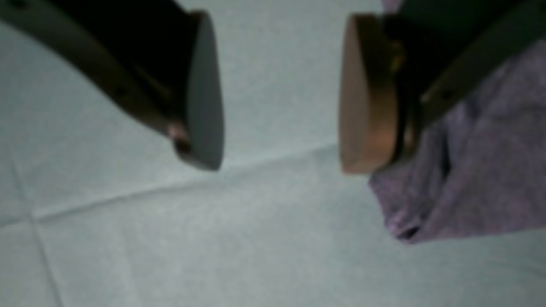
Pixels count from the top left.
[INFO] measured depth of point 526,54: 17.6 centimeters
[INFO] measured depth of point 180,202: 25.6 centimeters
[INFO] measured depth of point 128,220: 26.7 centimeters
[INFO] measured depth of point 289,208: 24.0 centimeters
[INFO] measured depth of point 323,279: 24.7 centimeters
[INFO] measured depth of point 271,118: 22.9 centimeters
